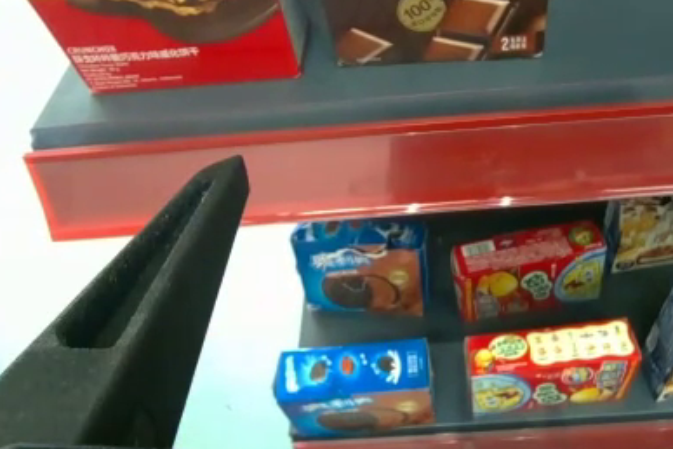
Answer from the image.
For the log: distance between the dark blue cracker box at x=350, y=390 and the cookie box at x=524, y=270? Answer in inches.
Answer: 7.5 in.
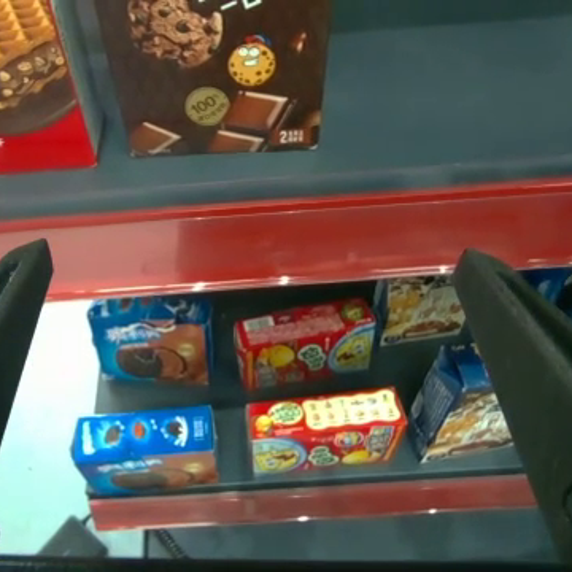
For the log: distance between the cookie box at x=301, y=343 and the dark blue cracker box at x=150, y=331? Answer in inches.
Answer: 6.1 in.
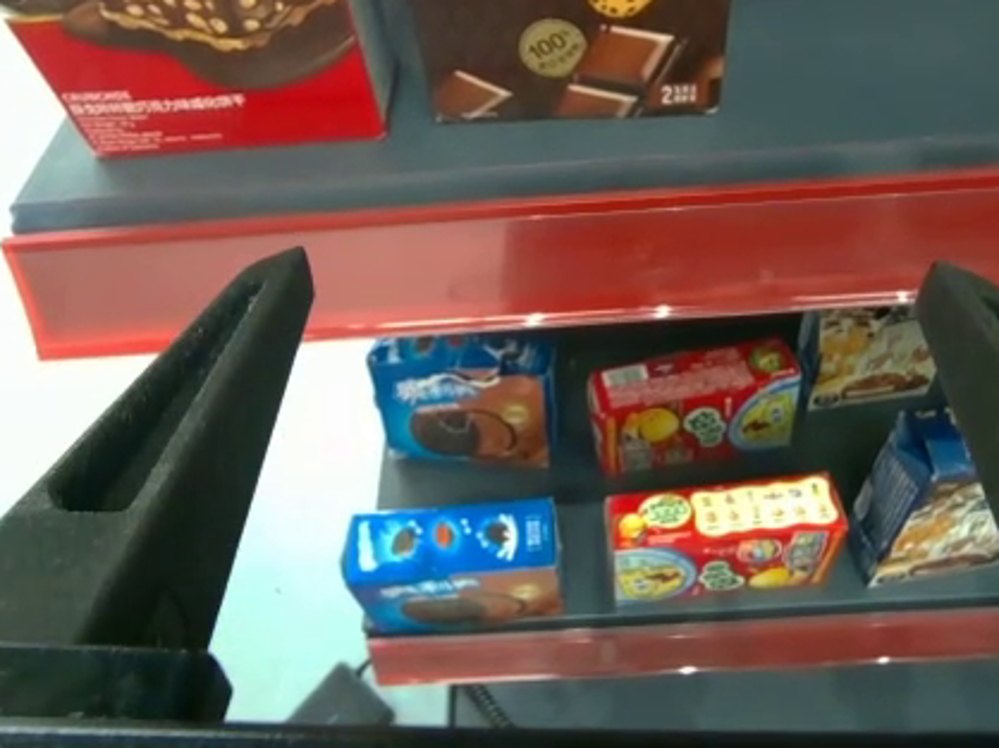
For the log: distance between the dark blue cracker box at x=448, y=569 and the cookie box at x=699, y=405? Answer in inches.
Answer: 7.8 in.
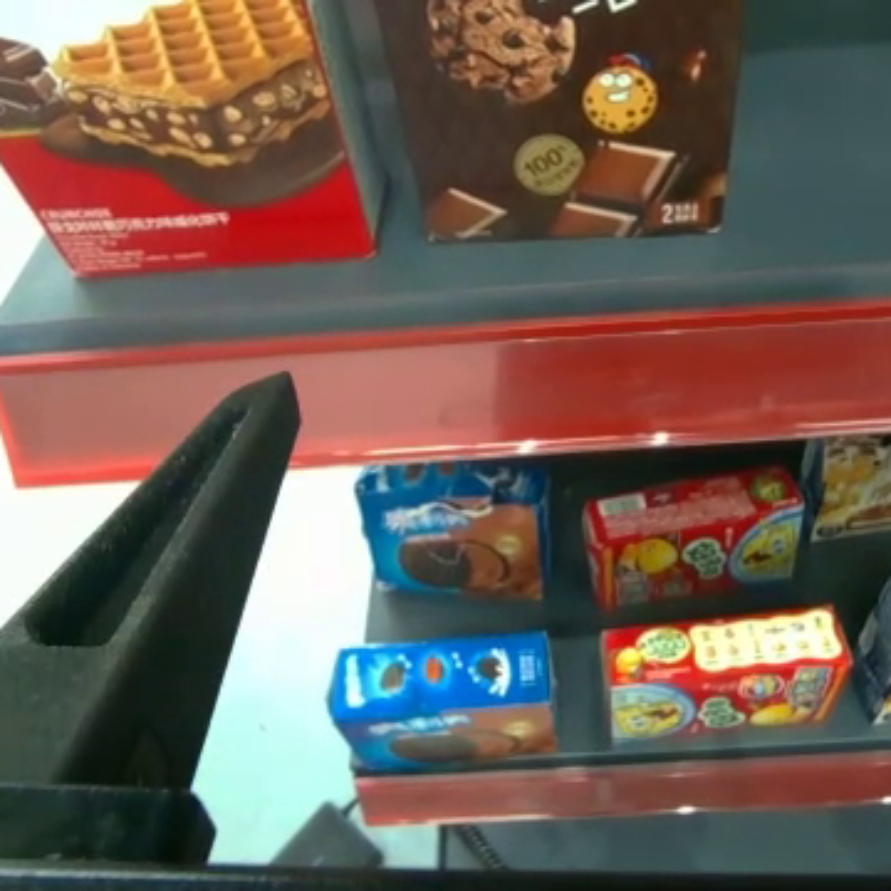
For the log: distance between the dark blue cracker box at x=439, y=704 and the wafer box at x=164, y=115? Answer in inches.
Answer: 13.6 in.
